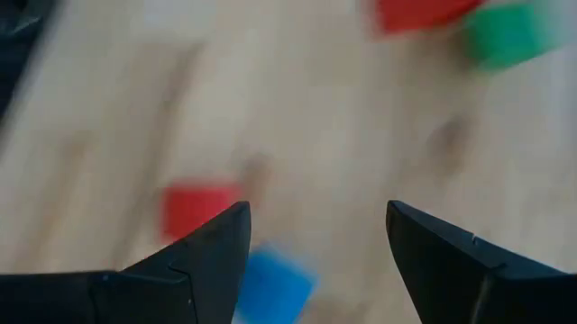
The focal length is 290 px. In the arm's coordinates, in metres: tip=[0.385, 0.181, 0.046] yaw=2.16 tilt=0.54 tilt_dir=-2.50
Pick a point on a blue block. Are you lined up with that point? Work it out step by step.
Blue block: at (277, 283)
Spot straight below the gripper: (316, 213)
Offset right in the picture ≈ -0.020 m
Offset up in the picture ≈ -0.034 m
Picture right, in the arm's axes = (cos(yaw), sin(yaw)) = (cos(2.16), sin(2.16)) = (-0.556, 0.831)
Picture up, in the arm's axes = (-sin(yaw), cos(yaw)) = (-0.831, -0.556)
Move = offset right × picture right + offset up × picture up = -0.020 × (-0.556, 0.831) + (-0.034) × (-0.831, -0.556) = (0.039, 0.002) m
Target = tip + move = (0.385, 0.181) + (0.039, 0.002) = (0.424, 0.183) m
Distance to move = √(0.039² + 0.002²) = 0.039 m
Lined up (within 0.02 m)? 0.039 ≥ 0.02, so no
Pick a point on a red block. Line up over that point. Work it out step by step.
Red block: at (403, 14)
Spot straight below the gripper: (316, 213)
Offset right in the picture ≈ 0.049 m
Offset up in the picture ≈ 0.111 m
Picture right, in the arm's axes = (cos(yaw), sin(yaw)) = (cos(2.16), sin(2.16)) = (-0.556, 0.831)
Picture up, in the arm's axes = (-sin(yaw), cos(yaw)) = (-0.831, -0.556)
Move = offset right × picture right + offset up × picture up = 0.049 × (-0.556, 0.831) + 0.111 × (-0.831, -0.556) = (-0.119, -0.021) m
Target = tip + move = (0.385, 0.181) + (-0.119, -0.021) = (0.266, 0.160) m
Distance to move = √((-0.119)² + (-0.021)²) = 0.121 m
Lined up before moving (within 0.02 m)? 0.121 ≥ 0.02, so no
